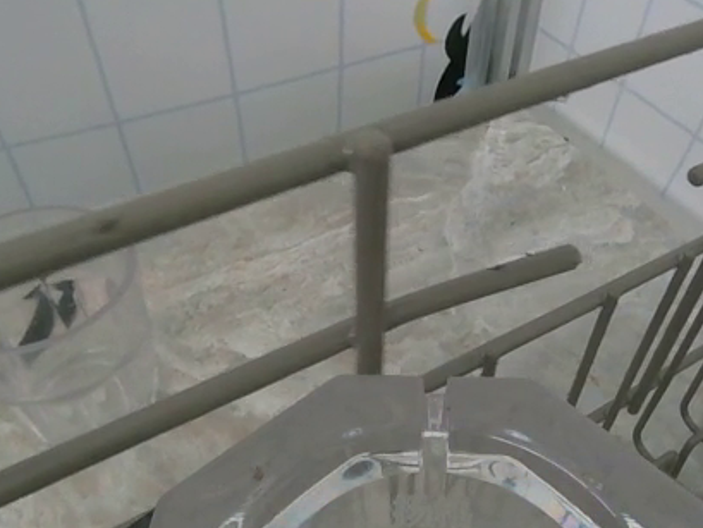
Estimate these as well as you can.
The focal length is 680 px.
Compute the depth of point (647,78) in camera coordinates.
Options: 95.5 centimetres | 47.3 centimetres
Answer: 47.3 centimetres
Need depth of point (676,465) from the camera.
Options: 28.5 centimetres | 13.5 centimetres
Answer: 28.5 centimetres
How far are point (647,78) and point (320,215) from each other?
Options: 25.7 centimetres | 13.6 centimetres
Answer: 25.7 centimetres
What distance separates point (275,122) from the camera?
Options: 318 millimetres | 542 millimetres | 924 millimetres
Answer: 542 millimetres
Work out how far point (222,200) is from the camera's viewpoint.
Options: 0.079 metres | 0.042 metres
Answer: 0.079 metres
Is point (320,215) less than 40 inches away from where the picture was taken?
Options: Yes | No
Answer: Yes
